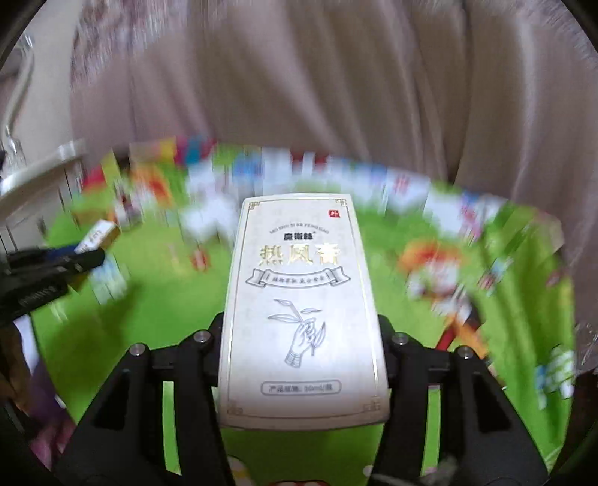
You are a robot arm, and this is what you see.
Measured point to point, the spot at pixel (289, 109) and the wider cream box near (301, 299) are 0.50 meters apart.
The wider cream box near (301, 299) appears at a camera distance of 0.08 meters.
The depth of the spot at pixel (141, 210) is 0.41 meters.
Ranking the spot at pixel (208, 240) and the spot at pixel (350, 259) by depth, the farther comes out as the spot at pixel (208, 240).
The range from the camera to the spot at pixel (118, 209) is 0.37 meters.
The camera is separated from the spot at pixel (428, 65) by 0.29 meters.
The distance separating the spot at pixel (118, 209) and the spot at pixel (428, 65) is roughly 0.69 meters.
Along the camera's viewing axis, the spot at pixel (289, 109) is 0.46 meters out.
